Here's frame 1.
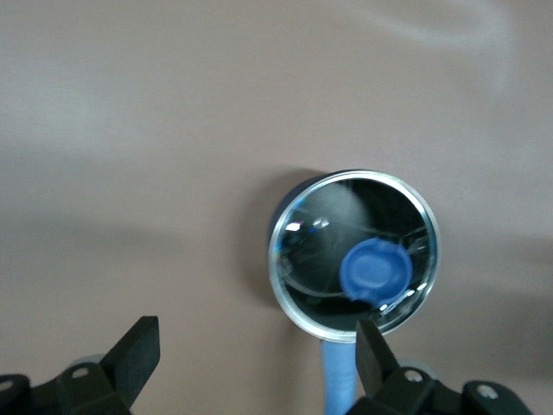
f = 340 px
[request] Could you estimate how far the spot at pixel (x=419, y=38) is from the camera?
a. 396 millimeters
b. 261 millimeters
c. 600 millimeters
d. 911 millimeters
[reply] a
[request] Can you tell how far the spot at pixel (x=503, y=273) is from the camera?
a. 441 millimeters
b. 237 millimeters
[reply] a
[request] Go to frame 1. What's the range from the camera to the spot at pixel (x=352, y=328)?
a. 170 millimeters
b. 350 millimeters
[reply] b
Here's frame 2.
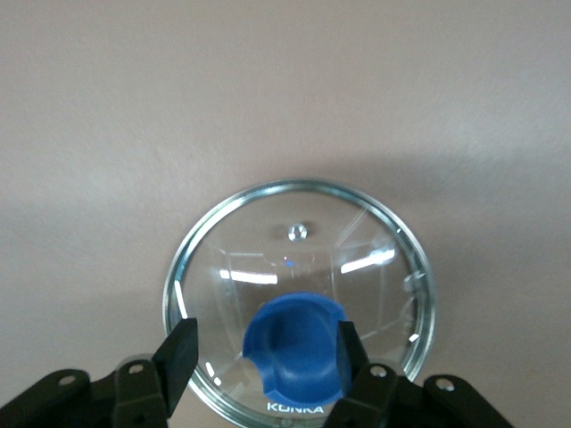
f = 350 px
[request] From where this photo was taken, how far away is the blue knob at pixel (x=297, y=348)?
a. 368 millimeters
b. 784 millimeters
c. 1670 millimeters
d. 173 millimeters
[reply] d
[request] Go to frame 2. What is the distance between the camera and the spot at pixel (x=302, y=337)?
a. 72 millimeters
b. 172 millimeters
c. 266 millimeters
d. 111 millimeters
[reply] b
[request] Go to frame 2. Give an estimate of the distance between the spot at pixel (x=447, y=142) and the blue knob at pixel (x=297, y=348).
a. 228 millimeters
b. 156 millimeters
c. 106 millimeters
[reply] b
